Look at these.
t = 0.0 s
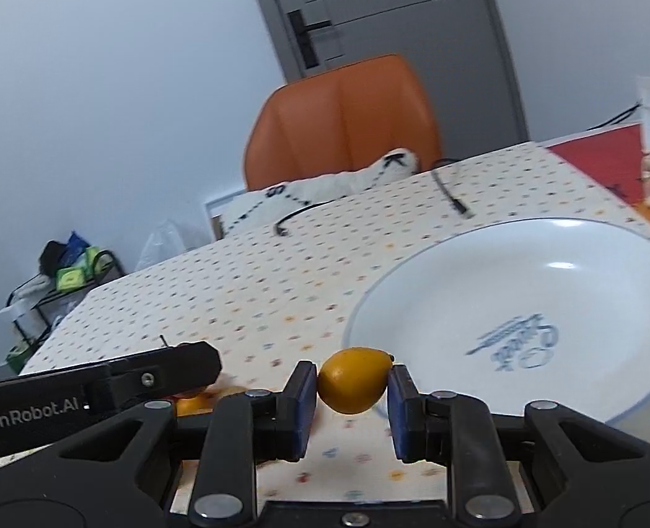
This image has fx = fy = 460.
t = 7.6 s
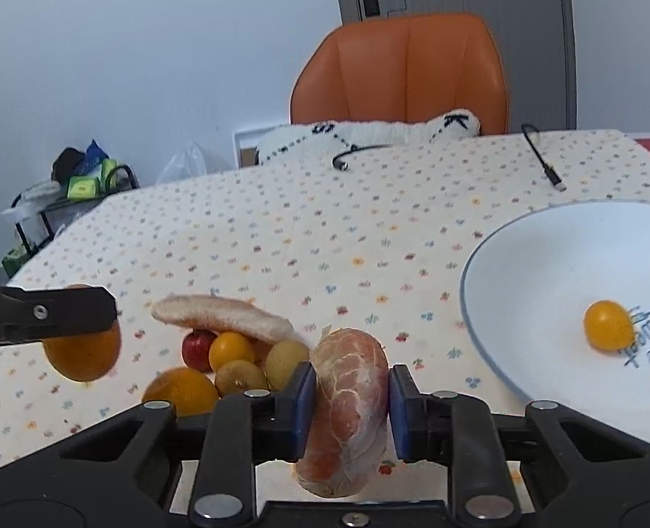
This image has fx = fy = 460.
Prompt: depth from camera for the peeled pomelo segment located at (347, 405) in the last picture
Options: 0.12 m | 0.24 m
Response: 0.12 m

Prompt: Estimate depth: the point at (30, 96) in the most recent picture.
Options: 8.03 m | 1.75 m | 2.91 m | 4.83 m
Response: 1.75 m

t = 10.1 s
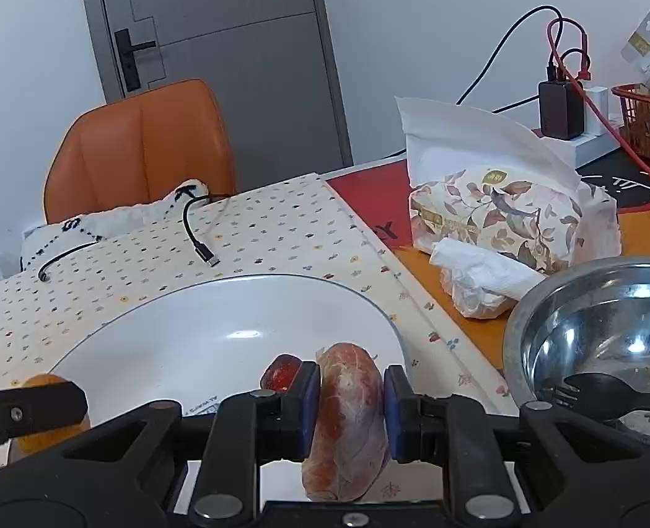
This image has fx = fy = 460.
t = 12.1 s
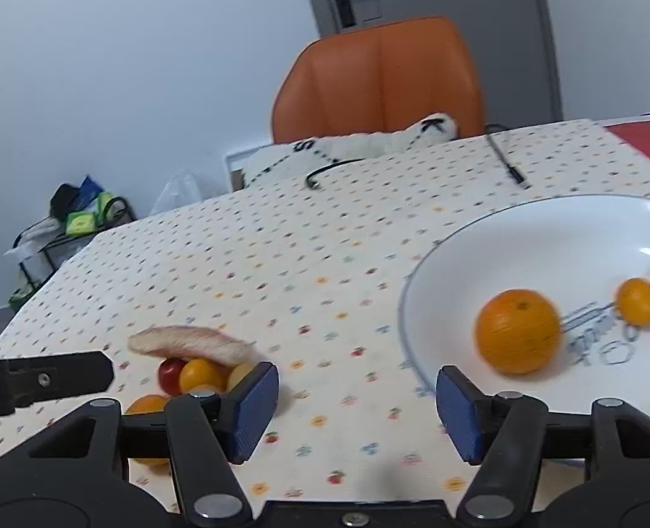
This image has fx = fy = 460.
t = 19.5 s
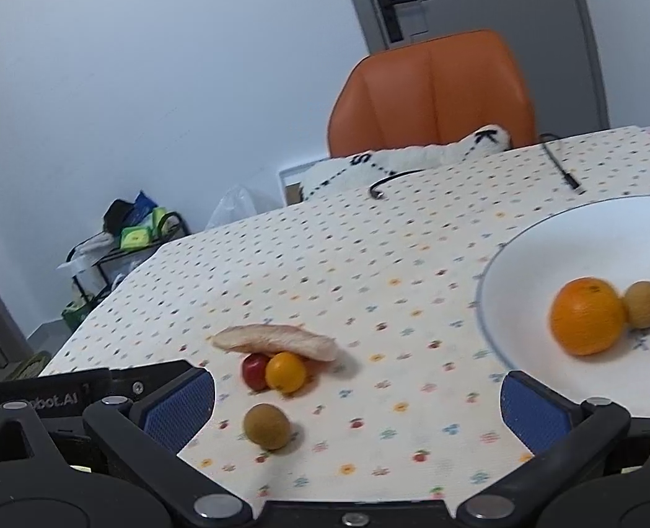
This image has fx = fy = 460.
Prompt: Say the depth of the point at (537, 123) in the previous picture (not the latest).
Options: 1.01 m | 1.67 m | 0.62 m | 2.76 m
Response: 1.67 m

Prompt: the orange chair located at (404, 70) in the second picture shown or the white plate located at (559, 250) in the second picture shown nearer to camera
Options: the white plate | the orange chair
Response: the white plate

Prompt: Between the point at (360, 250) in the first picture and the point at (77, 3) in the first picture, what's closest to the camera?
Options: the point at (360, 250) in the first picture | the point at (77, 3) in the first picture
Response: the point at (360, 250) in the first picture

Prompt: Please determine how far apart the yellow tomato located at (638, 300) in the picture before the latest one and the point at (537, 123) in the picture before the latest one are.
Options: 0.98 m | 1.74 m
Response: 1.74 m

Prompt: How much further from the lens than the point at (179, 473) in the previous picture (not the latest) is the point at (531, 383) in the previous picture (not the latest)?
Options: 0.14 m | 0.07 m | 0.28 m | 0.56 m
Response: 0.14 m

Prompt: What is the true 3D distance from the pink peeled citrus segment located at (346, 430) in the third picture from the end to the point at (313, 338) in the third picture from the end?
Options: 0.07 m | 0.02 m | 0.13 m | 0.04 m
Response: 0.13 m

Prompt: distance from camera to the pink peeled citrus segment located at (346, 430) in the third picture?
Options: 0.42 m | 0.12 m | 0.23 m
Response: 0.12 m

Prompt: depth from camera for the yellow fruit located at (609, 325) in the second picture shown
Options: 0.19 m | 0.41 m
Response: 0.19 m

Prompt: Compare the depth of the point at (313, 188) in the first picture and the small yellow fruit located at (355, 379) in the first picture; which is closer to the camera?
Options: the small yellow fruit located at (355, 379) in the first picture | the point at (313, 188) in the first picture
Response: the small yellow fruit located at (355, 379) in the first picture

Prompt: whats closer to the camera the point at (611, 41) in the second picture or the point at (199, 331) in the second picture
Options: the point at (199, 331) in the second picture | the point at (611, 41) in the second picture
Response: the point at (199, 331) in the second picture

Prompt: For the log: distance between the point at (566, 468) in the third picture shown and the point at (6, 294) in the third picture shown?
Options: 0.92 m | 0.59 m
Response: 0.59 m

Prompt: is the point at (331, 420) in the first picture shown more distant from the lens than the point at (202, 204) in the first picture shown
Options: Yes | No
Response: No

